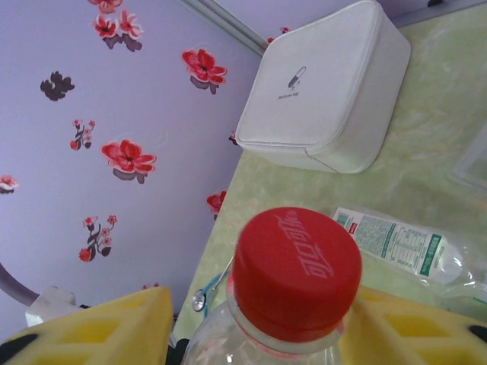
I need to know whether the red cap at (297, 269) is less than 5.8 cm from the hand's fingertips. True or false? True.
